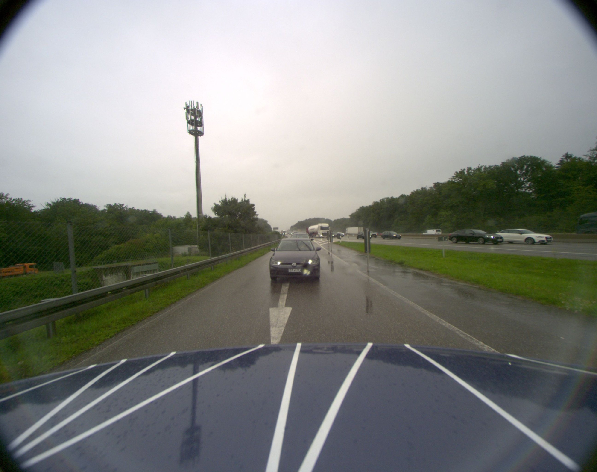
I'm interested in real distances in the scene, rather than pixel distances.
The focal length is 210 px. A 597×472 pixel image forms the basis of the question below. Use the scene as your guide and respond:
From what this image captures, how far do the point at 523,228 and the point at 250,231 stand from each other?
81.6 meters

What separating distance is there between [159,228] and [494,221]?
10654 cm

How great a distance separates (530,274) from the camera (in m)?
7.43

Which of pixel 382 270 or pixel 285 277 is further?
pixel 382 270

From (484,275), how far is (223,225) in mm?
23075

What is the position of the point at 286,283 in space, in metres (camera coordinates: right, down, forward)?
(-0.41, 1.45, 6.75)

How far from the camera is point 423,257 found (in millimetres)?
12682

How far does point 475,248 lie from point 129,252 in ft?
194

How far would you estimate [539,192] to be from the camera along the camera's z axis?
79.0 meters

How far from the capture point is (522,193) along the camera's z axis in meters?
76.9

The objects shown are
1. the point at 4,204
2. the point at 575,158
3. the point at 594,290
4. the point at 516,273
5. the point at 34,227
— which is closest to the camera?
the point at 594,290

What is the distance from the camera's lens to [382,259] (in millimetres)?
12301

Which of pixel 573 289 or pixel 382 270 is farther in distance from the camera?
pixel 382 270

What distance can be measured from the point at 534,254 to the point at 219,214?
26.4 metres

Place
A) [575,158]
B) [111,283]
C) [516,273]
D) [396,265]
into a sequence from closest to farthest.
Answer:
[516,273] < [396,265] < [111,283] < [575,158]

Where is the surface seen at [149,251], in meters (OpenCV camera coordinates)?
(-34.87, 2.94, 48.78)

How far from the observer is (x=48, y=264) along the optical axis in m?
52.0

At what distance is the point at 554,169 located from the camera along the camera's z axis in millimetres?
74268

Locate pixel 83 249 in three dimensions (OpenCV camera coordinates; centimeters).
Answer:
(-6635, 326, 6438)

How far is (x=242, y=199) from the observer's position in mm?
27687

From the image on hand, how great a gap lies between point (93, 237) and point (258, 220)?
232 feet

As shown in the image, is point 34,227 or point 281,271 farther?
point 34,227

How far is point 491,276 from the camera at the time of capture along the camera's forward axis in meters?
7.26
